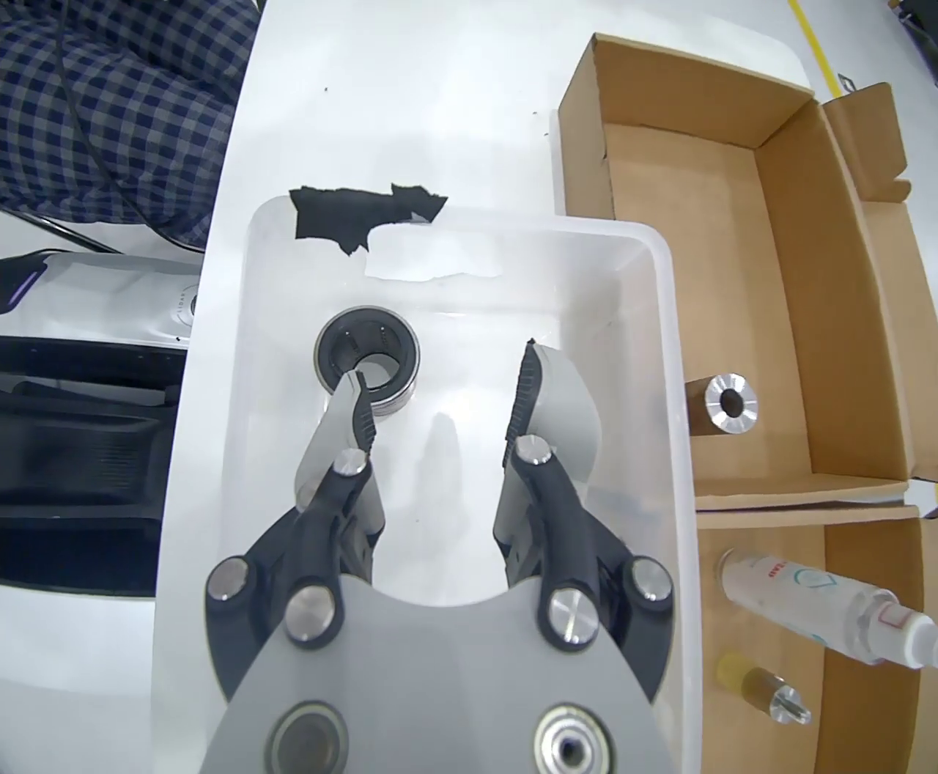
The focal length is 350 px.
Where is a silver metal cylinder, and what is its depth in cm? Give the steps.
Location: (721, 404)
Edges: (719, 374), (724, 433)
Apparent span = √((724 − 719)² + (433 − 374)²) = 59 px
True span ≈ 3.6 cm
Distance from the camera = focal length × true span ÷ apparent span = 350 × 3.6 ÷ 59 = 21.4 cm
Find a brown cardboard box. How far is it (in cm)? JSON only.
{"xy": [721, 157], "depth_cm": 30.3}
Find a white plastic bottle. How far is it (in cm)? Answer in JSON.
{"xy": [786, 595], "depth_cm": 18.5}
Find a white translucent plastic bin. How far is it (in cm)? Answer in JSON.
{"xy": [477, 283], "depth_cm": 21.8}
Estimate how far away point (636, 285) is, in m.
0.178
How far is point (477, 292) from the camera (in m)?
0.231
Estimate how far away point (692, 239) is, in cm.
28.3
